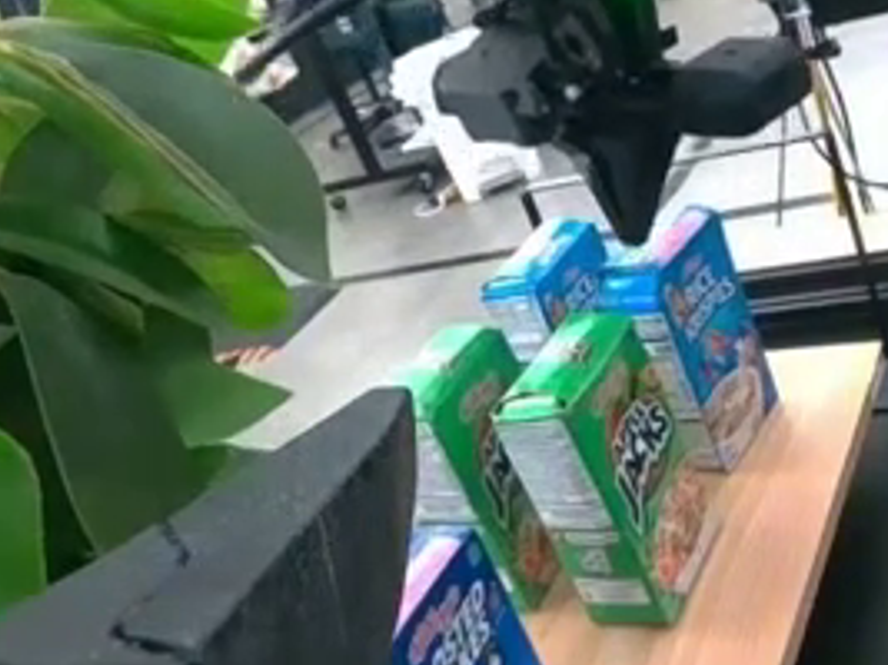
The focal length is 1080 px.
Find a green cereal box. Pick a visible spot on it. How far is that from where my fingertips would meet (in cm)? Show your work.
Where the fingertips would meet: at (661, 435), depth ≈ 11.0 cm
Green cereal box: at (600, 447), depth ≈ 45.2 cm
Forward = object depth - fingertip depth = 45.2 - 11.0 = 34.2 cm
Right of the fingertips ≈ 0.6 cm
Down from the fingertips ≈ 6.5 cm
Total distance = √(forward² + right² + down²) = √(34.2² + 0.6² + 6.5²) = 34.8 cm
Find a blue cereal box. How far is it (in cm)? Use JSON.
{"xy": [673, 287], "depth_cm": 53.5}
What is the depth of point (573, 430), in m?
0.441
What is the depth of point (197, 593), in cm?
6.4
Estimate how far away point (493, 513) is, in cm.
50.5
